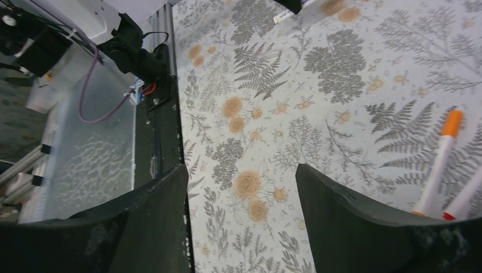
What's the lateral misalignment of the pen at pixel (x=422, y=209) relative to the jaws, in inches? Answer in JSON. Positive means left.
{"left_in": -7}

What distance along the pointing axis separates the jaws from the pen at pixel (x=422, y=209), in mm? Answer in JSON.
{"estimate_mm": 18}

